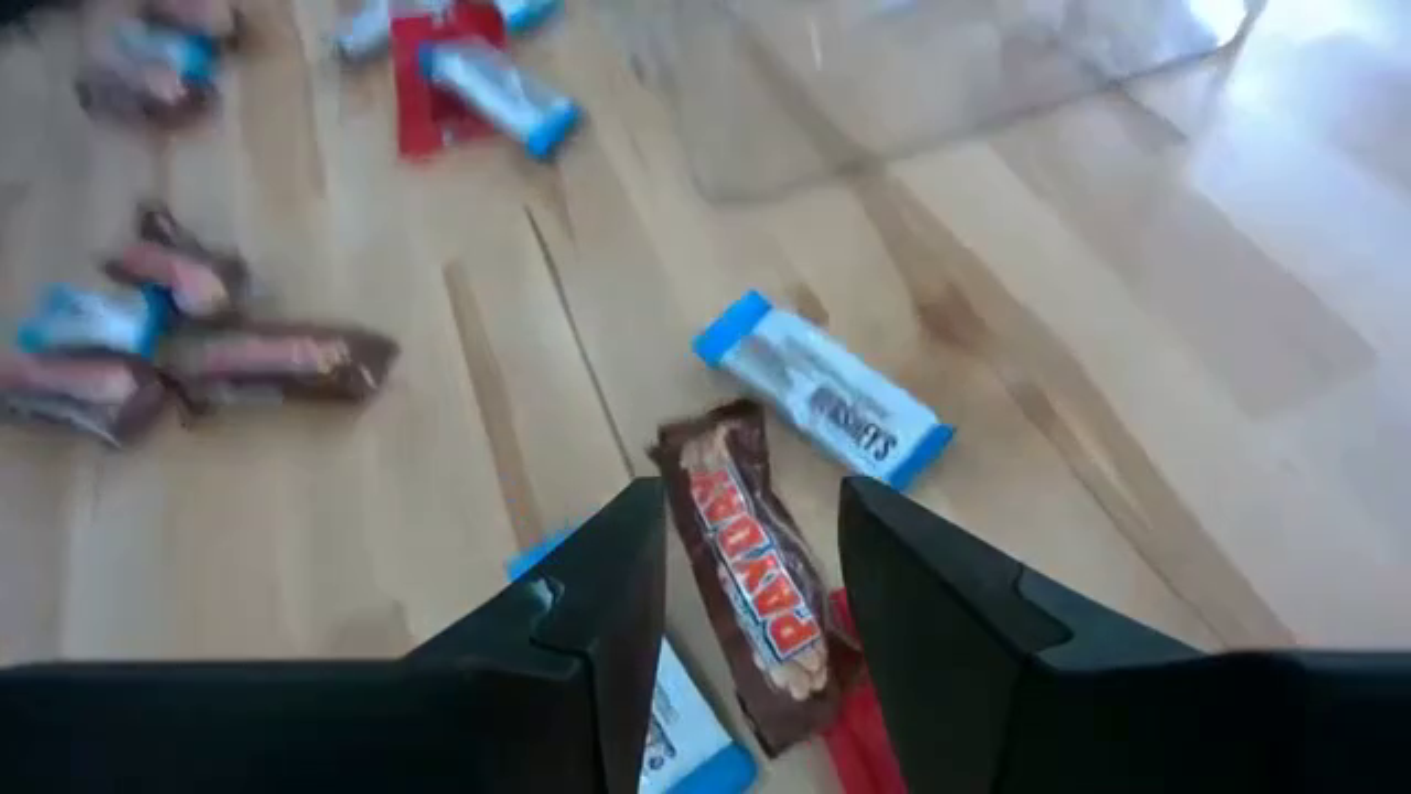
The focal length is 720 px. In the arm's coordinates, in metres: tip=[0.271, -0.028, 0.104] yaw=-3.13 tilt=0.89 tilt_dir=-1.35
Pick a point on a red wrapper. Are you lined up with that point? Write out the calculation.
Red wrapper: at (856, 739)
Where the gripper would land if it went straight down: (832, 637)
Gap right in the image ≈ 0.004 m
Gap up in the image ≈ -0.025 m
Image right, in the arm's axes = (cos(yaw), sin(yaw)) = (cos(-3.13), sin(-3.13)) = (-1.000, -0.012)
Image up, in the arm's axes = (-sin(yaw), cos(yaw)) = (0.012, -1.000)
Move = gap right · image right + gap up · image up = 0.004 · (-1.000, -0.012) + (-0.025) · (0.012, -1.000) = (-0.004, 0.025) m
Goal = tip + move = (0.271, -0.028) + (-0.004, 0.025) = (0.267, -0.003) m
Length of the move = √((-0.004)² + 0.025²) = 0.025 m
Lined up (within 0.02 m)? 0.025 ≥ 0.02, so no
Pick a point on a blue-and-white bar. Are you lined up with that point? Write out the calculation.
Blue-and-white bar: at (823, 391)
Where the gripper would land if it went straight down: (832, 637)
Gap right in the image ≈ 0.003 m
Gap up in the image ≈ 0.075 m
Image right, in the arm's axes = (cos(yaw), sin(yaw)) = (cos(-3.13), sin(-3.13)) = (-1.000, -0.012)
Image up, in the arm's axes = (-sin(yaw), cos(yaw)) = (0.012, -1.000)
Move = gap right · image right + gap up · image up = 0.003 · (-1.000, -0.012) + 0.075 · (0.012, -1.000) = (-0.002, -0.075) m
Goal = tip + move = (0.271, -0.028) + (-0.002, -0.075) = (0.269, -0.103) m
Length of the move = √((-0.002)² + (-0.075)²) = 0.075 m
Lined up (within 0.02 m)? 0.075 ≥ 0.02, so no
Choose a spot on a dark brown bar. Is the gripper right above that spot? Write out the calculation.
Dark brown bar: at (750, 561)
Where the gripper would land if it went straight down: (832, 637)
Gap right in the image ≈ -0.022 m
Gap up in the image ≈ 0.021 m
Image right, in the arm's axes = (cos(yaw), sin(yaw)) = (cos(-3.13), sin(-3.13)) = (-1.000, -0.012)
Image up, in the arm's axes = (-sin(yaw), cos(yaw)) = (0.012, -1.000)
Move = gap right · image right + gap up · image up = -0.022 · (-1.000, -0.012) + 0.021 · (0.012, -1.000) = (0.022, -0.021) m
Goal = tip + move = (0.271, -0.028) + (0.022, -0.021) = (0.293, -0.049) m
Length of the move = √(0.022² + (-0.021)²) = 0.030 m
Lined up (within 0.02 m)? 0.030 ≥ 0.02, so no
